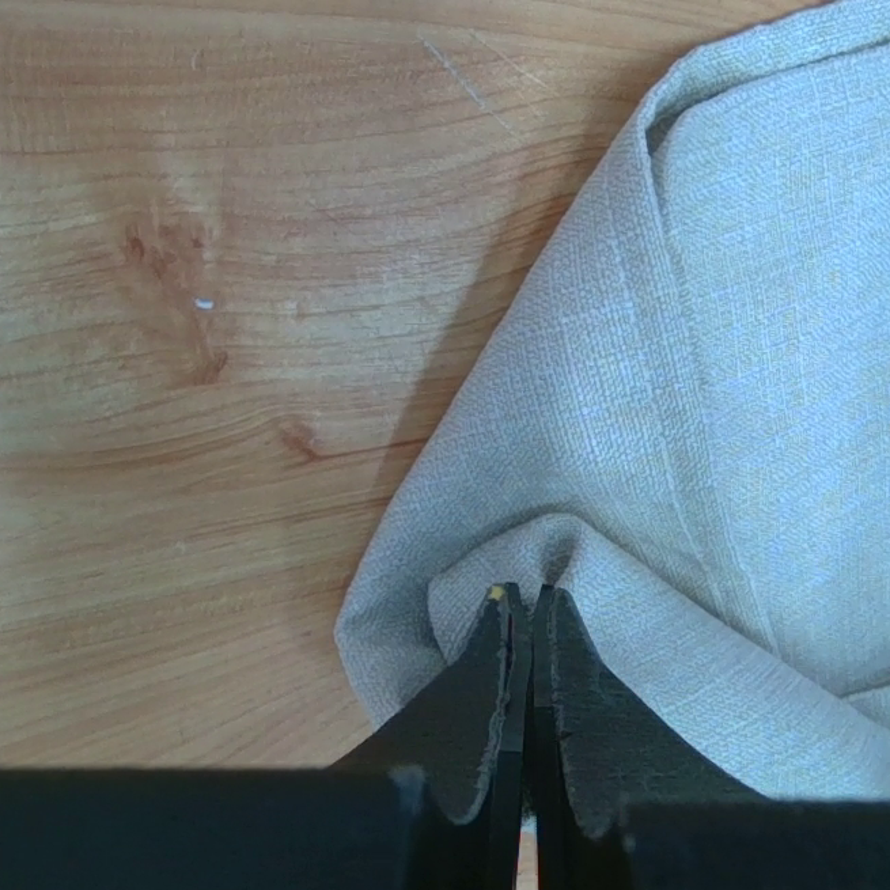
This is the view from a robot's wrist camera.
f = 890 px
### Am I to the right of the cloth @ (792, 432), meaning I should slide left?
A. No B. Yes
A

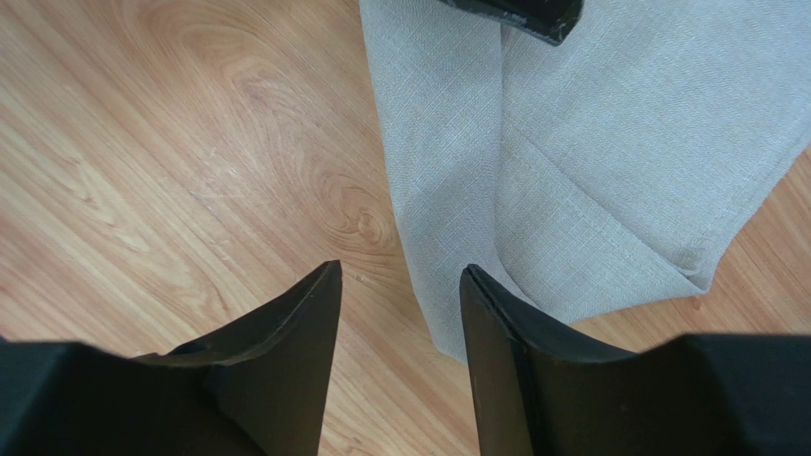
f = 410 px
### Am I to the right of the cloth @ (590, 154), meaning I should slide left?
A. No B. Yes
A

